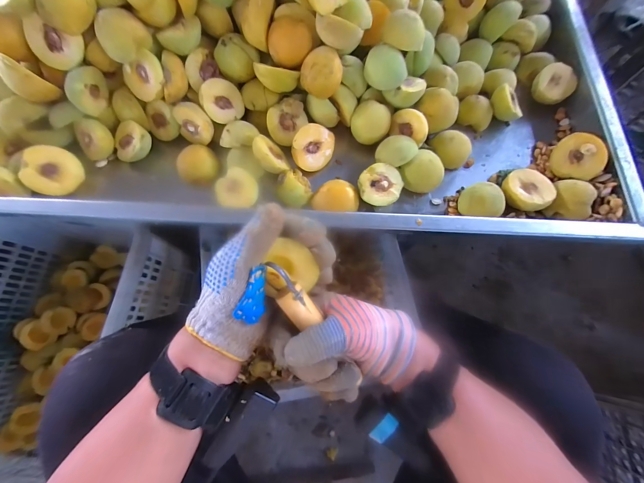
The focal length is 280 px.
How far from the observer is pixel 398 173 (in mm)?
384

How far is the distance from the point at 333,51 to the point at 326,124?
0.298 feet

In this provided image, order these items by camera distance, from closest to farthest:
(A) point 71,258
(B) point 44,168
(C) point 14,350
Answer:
1. (B) point 44,168
2. (C) point 14,350
3. (A) point 71,258

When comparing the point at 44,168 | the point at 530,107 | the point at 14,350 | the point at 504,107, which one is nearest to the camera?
the point at 44,168

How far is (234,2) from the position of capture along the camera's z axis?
0.377m

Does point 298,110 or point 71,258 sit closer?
point 298,110

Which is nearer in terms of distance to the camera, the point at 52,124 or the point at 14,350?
the point at 52,124

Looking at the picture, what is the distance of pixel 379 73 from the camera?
382mm

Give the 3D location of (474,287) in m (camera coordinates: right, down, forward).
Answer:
(0.410, 0.125, 0.748)

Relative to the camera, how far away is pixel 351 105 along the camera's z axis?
401 millimetres

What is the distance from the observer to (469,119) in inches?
17.44

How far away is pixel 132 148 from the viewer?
395 mm

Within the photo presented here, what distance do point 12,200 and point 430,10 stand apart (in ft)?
2.098

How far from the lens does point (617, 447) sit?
534 millimetres

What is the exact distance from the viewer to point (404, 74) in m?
0.376

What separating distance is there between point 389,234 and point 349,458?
0.508 meters

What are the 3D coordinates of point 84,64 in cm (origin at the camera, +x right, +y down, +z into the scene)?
(-31.7, -23.6, 37.2)

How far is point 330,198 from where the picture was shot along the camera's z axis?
14.93 inches

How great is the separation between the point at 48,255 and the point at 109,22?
63.2 cm

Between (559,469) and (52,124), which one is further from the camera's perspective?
(52,124)

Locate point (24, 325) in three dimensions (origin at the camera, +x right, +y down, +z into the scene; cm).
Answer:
(-66.7, 18.7, 62.3)

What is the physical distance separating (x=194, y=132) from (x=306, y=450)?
0.695 metres

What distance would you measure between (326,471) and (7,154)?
0.813m
